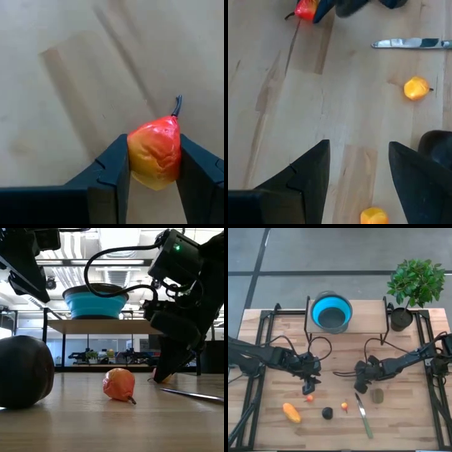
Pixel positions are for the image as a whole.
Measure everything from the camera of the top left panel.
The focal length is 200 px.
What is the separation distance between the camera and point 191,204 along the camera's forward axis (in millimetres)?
75

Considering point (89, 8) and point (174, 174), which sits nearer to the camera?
point (174, 174)

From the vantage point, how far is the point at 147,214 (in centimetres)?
10.5

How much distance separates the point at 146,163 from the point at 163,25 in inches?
3.36

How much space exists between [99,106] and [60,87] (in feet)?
0.087

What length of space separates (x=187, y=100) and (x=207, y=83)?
0.016 meters

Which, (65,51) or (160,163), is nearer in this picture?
(160,163)

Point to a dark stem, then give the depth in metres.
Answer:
[176,108], 0.111 metres

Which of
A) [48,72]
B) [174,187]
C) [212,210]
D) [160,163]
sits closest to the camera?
[212,210]

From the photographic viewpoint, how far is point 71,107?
0.397 feet

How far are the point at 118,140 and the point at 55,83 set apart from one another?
0.055m

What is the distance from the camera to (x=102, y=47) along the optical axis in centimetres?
12.5

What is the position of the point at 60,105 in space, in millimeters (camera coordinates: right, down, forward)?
(-30, -4, 122)

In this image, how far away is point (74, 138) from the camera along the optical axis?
0.117 metres

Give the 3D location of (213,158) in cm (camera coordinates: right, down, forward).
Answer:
(3.7, 1.7, 7.1)

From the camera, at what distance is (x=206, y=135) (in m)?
0.107

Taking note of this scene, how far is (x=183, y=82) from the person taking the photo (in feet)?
0.374

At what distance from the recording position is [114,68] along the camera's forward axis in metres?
0.122
